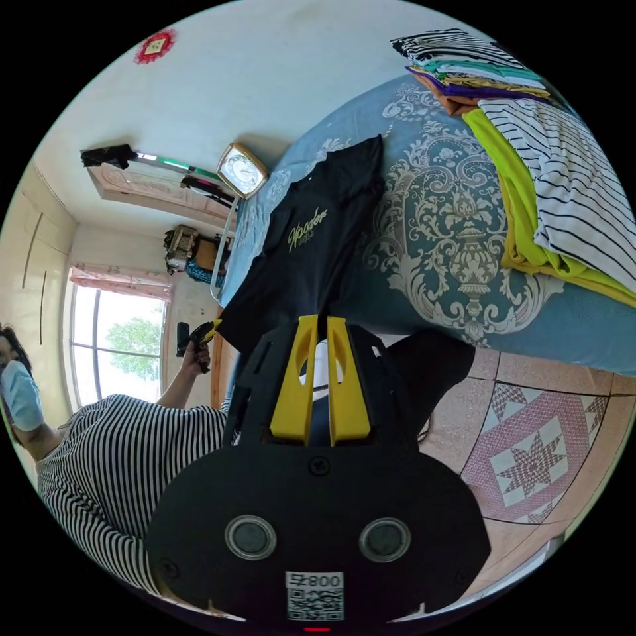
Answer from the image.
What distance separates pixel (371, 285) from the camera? ~37.7 centimetres
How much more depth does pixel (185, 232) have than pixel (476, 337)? ~193.6 centimetres
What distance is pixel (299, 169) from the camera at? ~74.7 centimetres
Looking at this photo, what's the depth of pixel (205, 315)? ~332.5 centimetres
